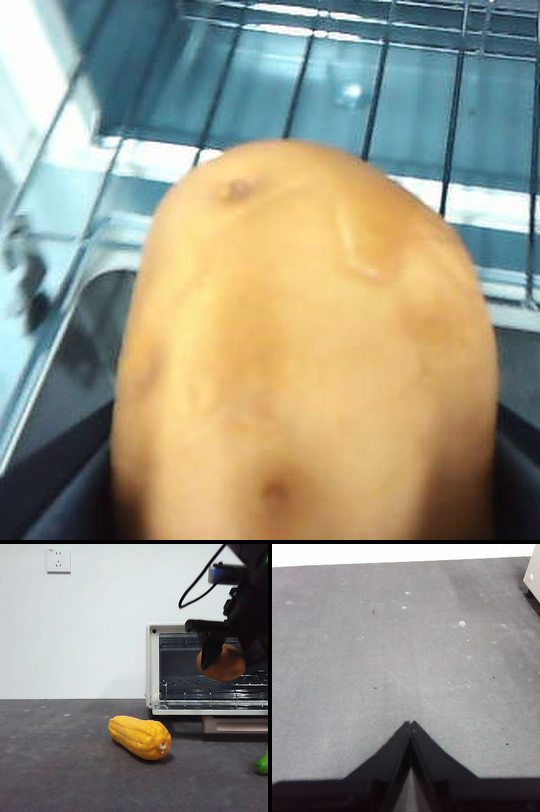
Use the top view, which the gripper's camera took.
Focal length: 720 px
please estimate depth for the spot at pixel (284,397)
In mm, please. 83
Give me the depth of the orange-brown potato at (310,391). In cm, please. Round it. 8
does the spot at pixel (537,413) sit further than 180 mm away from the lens yes
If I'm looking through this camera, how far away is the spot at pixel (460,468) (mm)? 93
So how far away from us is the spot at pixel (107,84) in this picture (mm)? 251
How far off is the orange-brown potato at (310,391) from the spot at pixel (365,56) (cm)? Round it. 24
